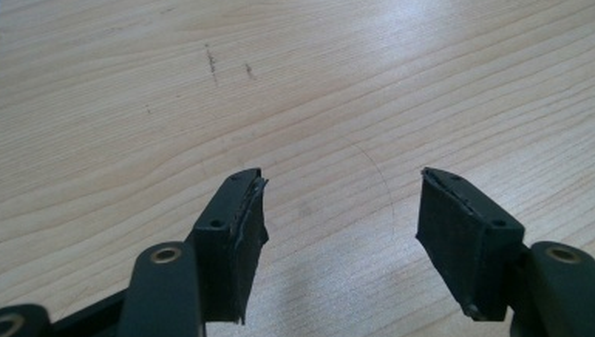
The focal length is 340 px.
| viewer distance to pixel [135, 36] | 9.5 inches |
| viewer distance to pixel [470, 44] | 7.7 inches |
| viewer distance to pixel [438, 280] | 5.1 inches |
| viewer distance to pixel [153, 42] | 9.3 inches |
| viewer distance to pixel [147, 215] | 6.4 inches |
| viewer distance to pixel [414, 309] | 4.9 inches |
